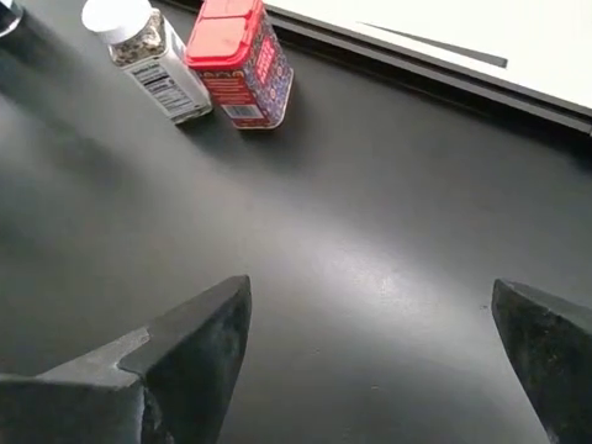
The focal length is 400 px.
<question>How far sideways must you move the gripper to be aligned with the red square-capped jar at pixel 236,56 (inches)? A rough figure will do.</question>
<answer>left by 3</answer>
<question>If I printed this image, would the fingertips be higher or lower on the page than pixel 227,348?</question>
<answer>higher</answer>
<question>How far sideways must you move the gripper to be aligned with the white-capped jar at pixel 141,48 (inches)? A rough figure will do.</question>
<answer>left by 6</answer>
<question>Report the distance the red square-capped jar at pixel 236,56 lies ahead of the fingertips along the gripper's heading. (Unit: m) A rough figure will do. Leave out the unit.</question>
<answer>0.20</answer>
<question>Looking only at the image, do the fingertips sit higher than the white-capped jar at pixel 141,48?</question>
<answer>no</answer>
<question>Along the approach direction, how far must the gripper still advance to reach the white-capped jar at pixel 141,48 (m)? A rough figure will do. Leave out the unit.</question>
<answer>0.23</answer>
